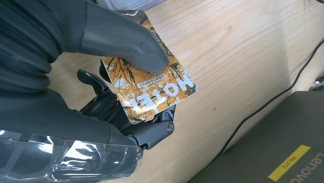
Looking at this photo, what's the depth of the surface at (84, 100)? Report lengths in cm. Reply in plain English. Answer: Maybe 20.8 cm.
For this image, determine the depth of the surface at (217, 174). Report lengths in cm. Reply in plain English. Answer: Depth: 28.9 cm.
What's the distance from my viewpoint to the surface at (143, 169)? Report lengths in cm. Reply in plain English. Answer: Somewhere near 26.2 cm.
